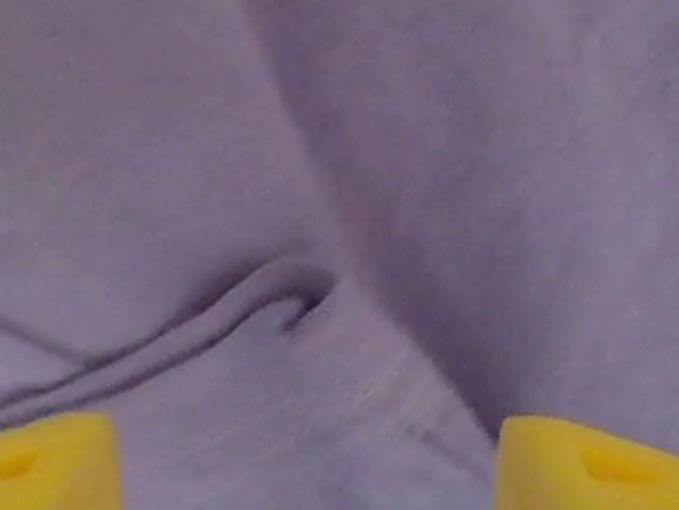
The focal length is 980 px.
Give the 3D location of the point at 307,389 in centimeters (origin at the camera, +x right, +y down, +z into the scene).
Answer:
(-0.5, 1.9, 14.3)

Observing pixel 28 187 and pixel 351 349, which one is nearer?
pixel 28 187

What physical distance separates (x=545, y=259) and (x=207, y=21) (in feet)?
0.216

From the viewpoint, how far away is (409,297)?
0.492ft

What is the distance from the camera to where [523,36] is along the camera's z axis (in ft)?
0.472

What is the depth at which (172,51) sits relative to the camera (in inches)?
4.80

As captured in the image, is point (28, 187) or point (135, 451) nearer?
point (28, 187)

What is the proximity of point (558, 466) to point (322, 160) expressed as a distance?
6.9 cm

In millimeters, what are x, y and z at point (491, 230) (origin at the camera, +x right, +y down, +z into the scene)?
(23, -4, 151)

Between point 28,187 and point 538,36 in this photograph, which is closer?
point 28,187

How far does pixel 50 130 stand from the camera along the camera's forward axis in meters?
0.120

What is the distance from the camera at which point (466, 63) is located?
0.143m

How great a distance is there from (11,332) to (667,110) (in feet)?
0.344

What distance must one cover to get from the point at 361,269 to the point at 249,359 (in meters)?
0.021

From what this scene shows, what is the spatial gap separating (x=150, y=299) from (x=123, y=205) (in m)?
0.015

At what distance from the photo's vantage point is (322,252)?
0.139m

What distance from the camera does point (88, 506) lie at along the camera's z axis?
8.4 centimetres

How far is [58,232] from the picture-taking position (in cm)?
12.6

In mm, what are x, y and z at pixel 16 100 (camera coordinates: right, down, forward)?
(-40, -19, 117)

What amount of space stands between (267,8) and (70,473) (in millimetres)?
76

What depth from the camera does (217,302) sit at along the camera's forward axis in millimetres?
138
